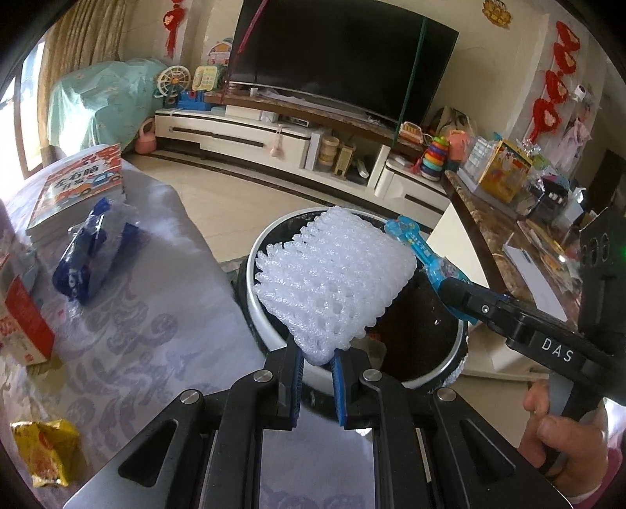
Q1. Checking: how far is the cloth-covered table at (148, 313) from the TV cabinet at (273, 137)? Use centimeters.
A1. about 117.7 centimeters

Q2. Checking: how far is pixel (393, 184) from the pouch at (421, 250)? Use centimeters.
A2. about 105.7 centimeters

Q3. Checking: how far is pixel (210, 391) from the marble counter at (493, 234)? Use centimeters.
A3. about 67.4 centimeters

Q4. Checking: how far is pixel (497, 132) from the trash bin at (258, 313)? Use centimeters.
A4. about 166.3 centimeters

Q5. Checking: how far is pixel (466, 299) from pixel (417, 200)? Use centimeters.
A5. about 112.0 centimeters

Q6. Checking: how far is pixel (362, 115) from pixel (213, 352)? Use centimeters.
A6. about 131.3 centimeters

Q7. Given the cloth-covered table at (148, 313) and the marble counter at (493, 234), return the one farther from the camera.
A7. the marble counter

